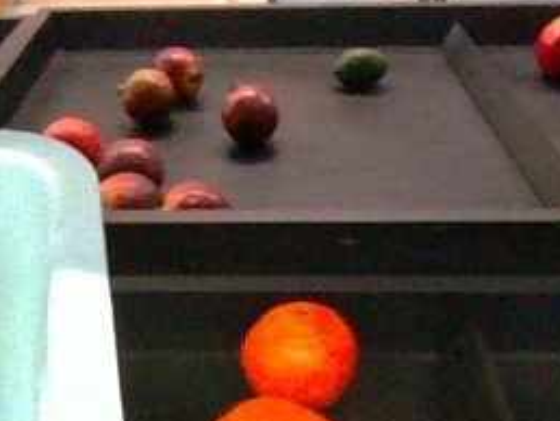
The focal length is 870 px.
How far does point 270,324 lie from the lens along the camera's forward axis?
0.674m

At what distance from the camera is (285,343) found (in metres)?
0.652

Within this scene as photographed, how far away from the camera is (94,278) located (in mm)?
246

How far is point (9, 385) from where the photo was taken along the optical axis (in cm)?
33.4

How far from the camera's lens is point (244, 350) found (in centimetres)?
69.1

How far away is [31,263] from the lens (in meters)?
0.307
